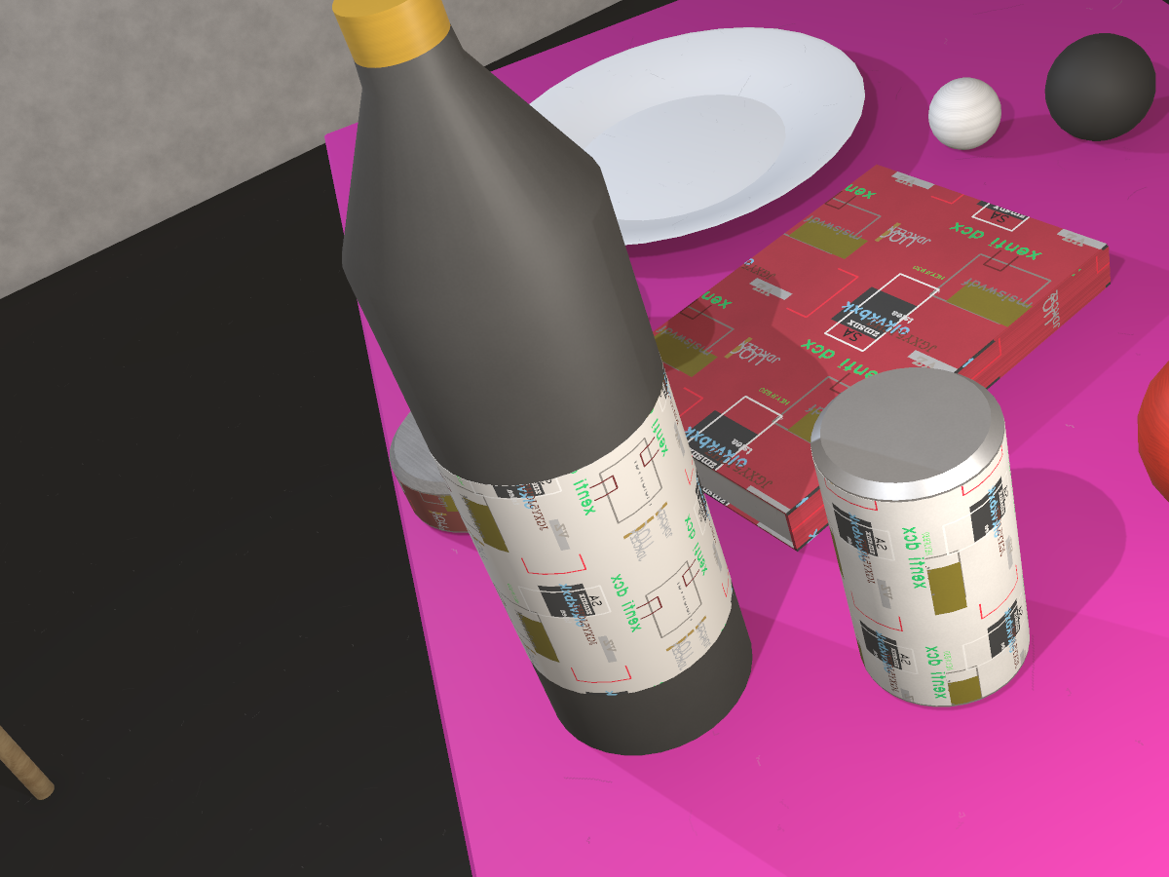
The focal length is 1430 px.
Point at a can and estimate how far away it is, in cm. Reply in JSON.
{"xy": [925, 533], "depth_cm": 48.1}
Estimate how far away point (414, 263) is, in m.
0.423
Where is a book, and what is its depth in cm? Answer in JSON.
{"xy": [855, 322], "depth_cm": 69.4}
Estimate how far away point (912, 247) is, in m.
0.724
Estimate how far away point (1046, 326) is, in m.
0.679
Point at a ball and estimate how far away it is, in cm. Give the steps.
Location: (1100, 87)
Opposite edges: (1045, 87), (1155, 87)
Span in pixels = 1155 - 1045 = 110 px
Actual span ≈ 5.5 cm
Depth = focal length × actual span / span in pixels = 1430 × 5.5 / 110 = 71.5 cm
